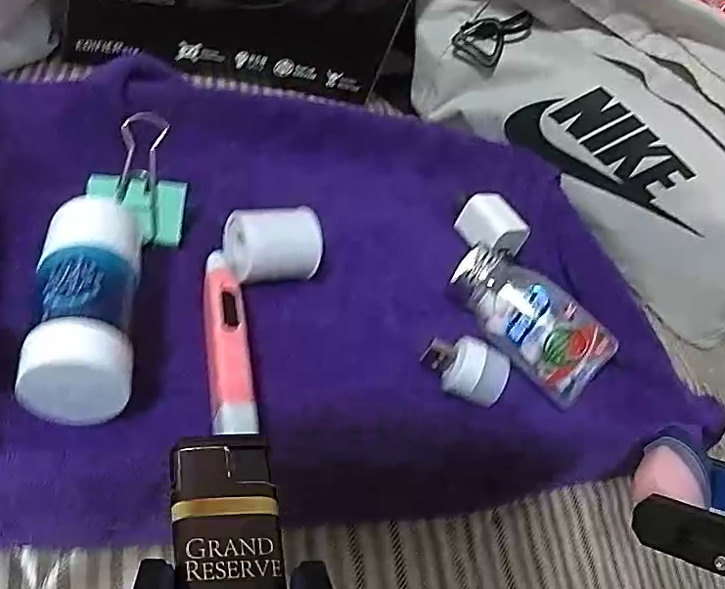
How far off is the purple towel located at (339,452) from whoever took this picture?
Its depth is about 16.7 cm.
Which of the surface at (386,475) and the grey Nike bag located at (652,168) is at the front, depth-wise?
the surface at (386,475)
Can you tell how far the white cap located at (275,242) is from the camera?
The camera is 23.3 cm from the white cap located at (275,242).
depth of the pink marker located at (231,344)
The depth is 20.0 cm.
distance camera the surface at (496,356)
It's 24.1 cm away.
Depth of the surface at (355,422) from the viewer?
It's about 21.7 cm away.
